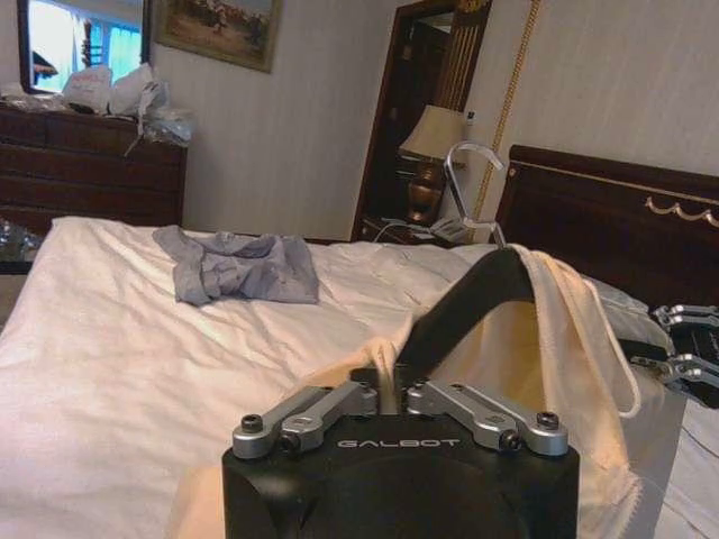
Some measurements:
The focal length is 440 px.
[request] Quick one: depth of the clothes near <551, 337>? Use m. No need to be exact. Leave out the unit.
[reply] 0.30
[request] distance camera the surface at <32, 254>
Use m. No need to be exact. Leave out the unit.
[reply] 2.53
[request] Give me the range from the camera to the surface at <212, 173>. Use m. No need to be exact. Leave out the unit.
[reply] 3.47
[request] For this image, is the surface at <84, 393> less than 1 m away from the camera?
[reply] Yep.
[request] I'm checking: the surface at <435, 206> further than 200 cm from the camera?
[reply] Yep.
